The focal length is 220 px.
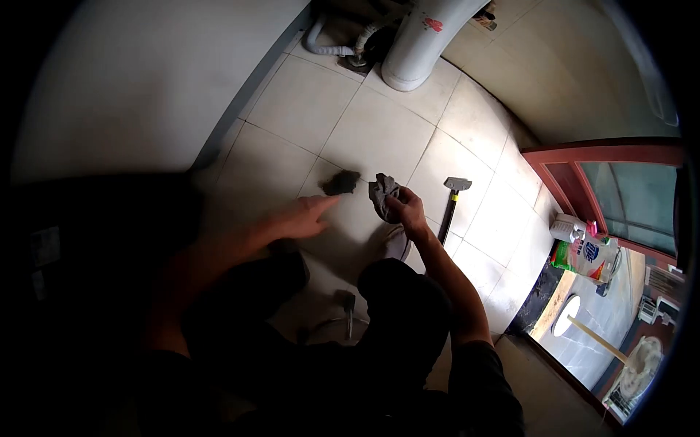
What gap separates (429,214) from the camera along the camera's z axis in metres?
0.752

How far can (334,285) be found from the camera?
2.604 ft

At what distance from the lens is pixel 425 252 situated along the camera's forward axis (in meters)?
0.482

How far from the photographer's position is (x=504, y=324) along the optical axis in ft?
2.801

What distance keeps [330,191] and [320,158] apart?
0.372 ft

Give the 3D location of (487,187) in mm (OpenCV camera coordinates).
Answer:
(532, -119, 738)

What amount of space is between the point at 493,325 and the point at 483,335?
78.9 cm

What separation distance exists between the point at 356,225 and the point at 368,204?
79 millimetres

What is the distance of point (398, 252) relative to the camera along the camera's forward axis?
70.5 centimetres

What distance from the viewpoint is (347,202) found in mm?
738

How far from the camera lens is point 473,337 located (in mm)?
308

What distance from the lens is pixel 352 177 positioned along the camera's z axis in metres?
0.711

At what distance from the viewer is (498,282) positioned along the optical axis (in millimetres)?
813

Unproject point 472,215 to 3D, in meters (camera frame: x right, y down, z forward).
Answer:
(0.465, -0.010, 0.751)

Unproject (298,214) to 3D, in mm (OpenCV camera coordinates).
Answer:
(-84, -7, 371)

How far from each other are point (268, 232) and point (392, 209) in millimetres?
299

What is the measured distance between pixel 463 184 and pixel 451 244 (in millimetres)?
226

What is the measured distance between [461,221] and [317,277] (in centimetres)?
56.8
